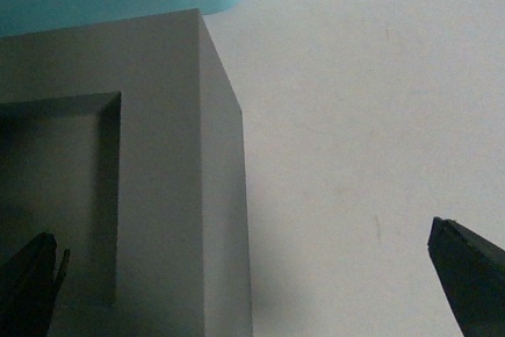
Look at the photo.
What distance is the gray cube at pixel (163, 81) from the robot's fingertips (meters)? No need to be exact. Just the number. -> 0.04
